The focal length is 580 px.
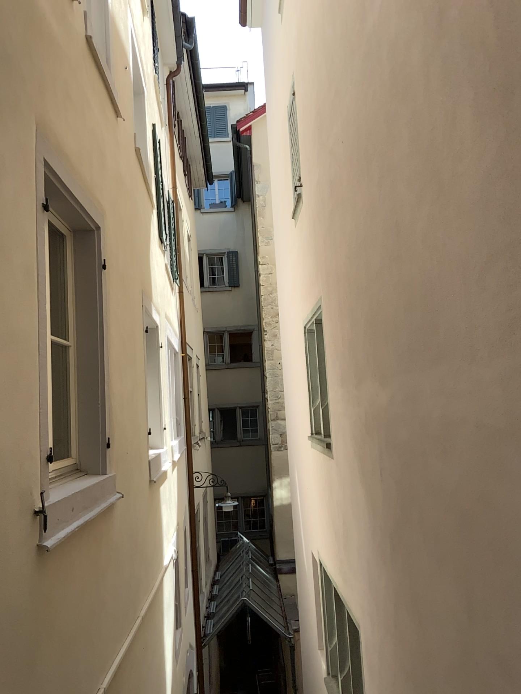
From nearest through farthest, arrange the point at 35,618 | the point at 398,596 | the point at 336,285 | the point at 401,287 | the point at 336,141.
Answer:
the point at 35,618, the point at 401,287, the point at 398,596, the point at 336,141, the point at 336,285

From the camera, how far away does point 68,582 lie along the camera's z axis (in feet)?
8.50

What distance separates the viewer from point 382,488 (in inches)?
133

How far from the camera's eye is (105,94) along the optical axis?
3.96 m

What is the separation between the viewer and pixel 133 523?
4.09 metres

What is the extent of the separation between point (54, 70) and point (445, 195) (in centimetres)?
193

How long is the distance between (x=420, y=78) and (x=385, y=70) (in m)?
0.54

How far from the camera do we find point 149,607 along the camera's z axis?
4.52 m

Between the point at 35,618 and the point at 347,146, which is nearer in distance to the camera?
the point at 35,618

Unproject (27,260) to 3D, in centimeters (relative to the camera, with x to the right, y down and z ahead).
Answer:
(-92, -33, 227)

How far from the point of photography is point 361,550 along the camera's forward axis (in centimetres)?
403

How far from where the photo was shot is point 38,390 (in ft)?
7.66

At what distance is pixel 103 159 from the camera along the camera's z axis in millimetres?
3750

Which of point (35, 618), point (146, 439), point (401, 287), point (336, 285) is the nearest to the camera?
point (35, 618)

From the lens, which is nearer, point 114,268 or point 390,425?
point 390,425

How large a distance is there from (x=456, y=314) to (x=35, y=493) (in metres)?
1.74

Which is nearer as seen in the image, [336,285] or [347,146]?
[347,146]

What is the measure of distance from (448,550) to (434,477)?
0.30m

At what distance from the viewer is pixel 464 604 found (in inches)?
85.2

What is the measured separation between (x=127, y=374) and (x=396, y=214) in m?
2.47

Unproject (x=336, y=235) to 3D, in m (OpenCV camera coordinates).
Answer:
(0.56, -0.82, 4.34)

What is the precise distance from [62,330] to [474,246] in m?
2.53

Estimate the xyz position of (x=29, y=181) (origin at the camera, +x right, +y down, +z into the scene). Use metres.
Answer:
(-0.93, -0.65, 2.31)
